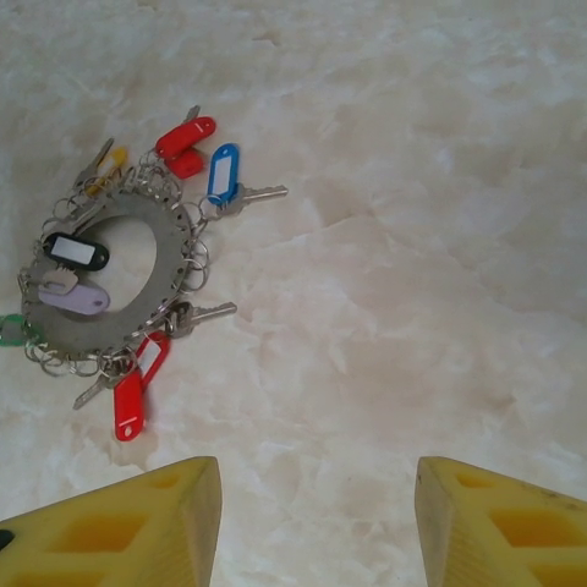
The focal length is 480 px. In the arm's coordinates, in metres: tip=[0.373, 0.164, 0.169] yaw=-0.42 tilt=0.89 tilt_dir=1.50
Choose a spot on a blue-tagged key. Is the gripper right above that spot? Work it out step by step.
Blue-tagged key: pixel (224, 165)
Spot straight below the gripper: (445, 481)
Gap right in the image ≈ -0.128 m
Gap up in the image ≈ 0.209 m
Image right, in the arm's axes = (cos(yaw), sin(yaw)) = (cos(-0.42), sin(-0.42)) = (0.913, -0.408)
Image up, in the arm's axes = (-sin(yaw), cos(yaw)) = (0.408, 0.913)
Move = gap right · image right + gap up · image up = -0.128 · (0.913, -0.408) + 0.209 · (0.408, 0.913) = (-0.032, 0.243) m
Goal = tip + move = (0.373, 0.164) + (-0.032, 0.243) = (0.341, 0.407) m
Distance to move = √((-0.032)² + 0.243²) = 0.245 m
Lined up (within 0.02 m)? 0.245 ≥ 0.02, so no
